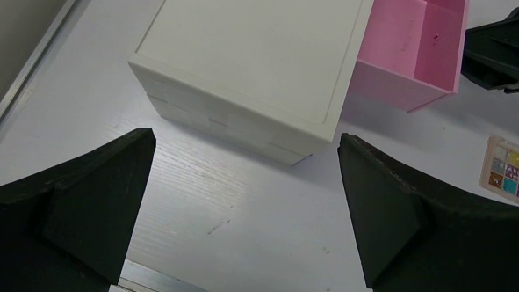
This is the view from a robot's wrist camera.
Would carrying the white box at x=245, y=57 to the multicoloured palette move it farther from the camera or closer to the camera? farther
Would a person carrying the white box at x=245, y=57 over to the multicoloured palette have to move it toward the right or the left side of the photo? right
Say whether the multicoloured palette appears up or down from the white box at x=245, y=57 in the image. down
